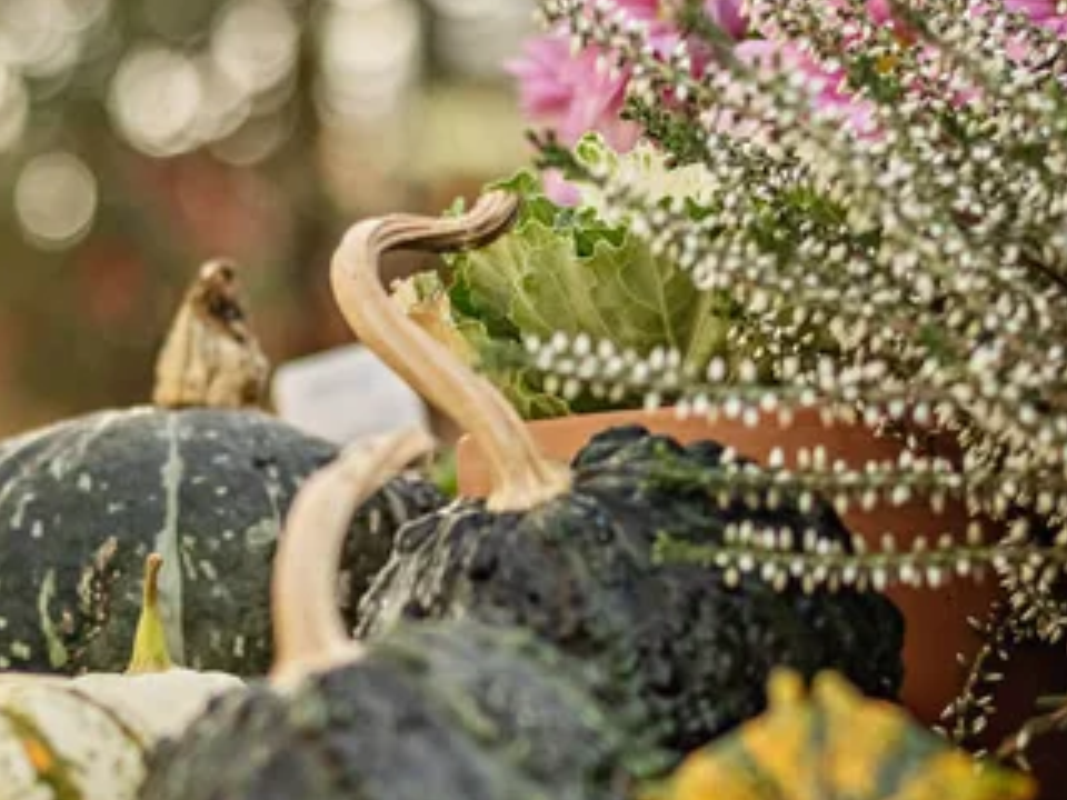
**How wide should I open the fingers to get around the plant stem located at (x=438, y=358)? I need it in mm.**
46mm

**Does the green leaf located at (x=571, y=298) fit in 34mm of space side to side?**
No

